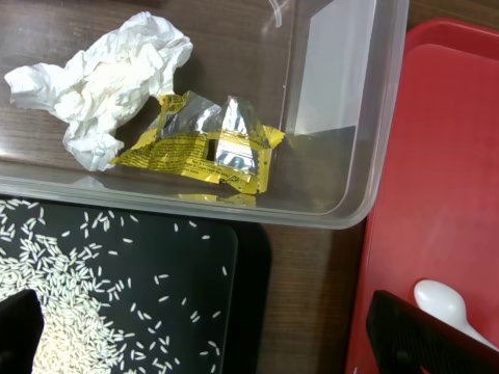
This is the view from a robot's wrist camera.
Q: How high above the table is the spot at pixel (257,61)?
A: 0.0 cm
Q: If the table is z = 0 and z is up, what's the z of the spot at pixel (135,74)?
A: 3.9 cm
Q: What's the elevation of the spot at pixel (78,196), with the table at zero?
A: 9.2 cm
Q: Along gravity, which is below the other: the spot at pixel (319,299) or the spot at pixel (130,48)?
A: the spot at pixel (319,299)
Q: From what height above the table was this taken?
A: 23.1 cm
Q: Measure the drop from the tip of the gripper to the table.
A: 13.9 cm
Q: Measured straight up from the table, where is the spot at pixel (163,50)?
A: 4.0 cm
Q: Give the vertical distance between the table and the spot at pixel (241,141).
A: 5.7 cm
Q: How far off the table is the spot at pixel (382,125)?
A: 9.8 cm
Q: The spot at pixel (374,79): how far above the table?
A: 9.0 cm
